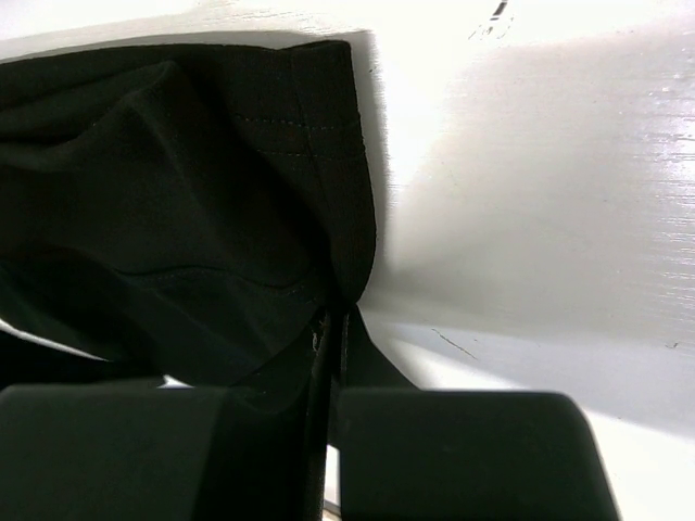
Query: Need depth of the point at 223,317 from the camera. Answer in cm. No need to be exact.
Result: 17 centimetres
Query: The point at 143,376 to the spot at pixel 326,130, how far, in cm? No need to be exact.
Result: 22 centimetres
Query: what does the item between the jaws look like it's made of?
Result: Soft black fabric
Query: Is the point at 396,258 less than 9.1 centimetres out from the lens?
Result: no
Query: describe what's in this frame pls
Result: A dark gripper is at a piece of black stitched fabric, which lies on a scuffed, glossy white surface.
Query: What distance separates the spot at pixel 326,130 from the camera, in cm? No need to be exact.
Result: 10 centimetres
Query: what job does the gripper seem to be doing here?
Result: Gripping or handling black cloth
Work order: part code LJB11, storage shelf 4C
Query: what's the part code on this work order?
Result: LJB11
